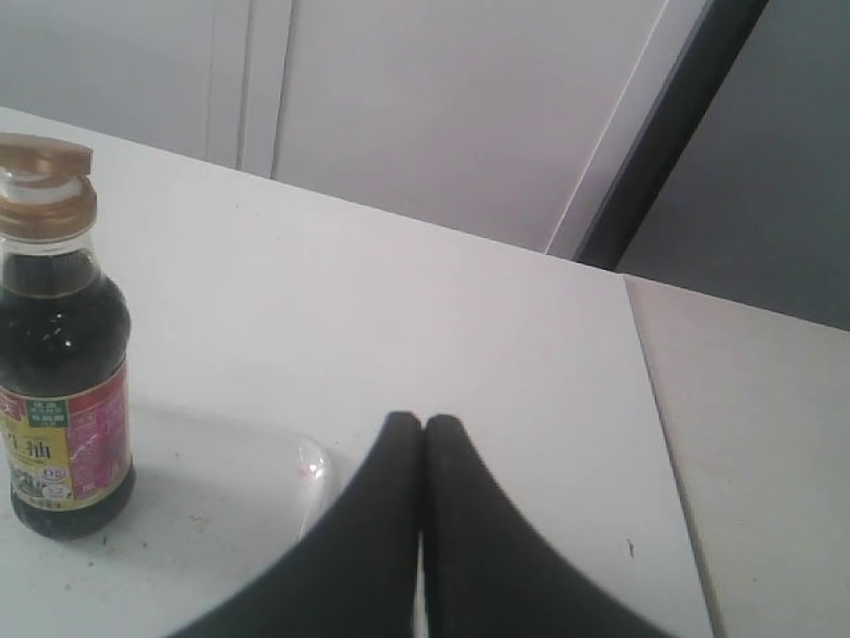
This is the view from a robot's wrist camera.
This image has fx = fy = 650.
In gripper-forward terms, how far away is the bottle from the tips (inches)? 6.9 inches.
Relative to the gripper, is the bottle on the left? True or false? True.
